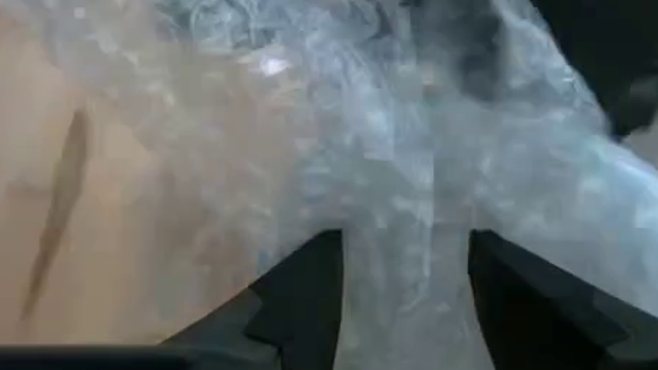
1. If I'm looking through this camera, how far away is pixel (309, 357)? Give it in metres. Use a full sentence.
Pixel (309, 357) lies at roughly 0.071 metres from the camera.
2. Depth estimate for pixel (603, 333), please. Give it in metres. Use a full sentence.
Seen from the camera, pixel (603, 333) lies at a depth of 0.058 metres.
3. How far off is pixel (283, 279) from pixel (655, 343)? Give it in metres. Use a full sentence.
The Euclidean distance from pixel (655, 343) to pixel (283, 279) measures 0.054 metres.
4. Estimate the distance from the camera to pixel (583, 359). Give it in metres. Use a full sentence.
The camera depth at pixel (583, 359) is 0.059 metres.
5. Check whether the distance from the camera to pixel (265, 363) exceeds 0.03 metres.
yes
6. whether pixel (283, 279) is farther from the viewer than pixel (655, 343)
yes
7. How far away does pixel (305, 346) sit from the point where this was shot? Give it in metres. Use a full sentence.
Pixel (305, 346) sits 0.068 metres from the camera.
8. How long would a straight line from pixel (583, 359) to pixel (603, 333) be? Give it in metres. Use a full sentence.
The distance of pixel (583, 359) from pixel (603, 333) is about 0.004 metres.
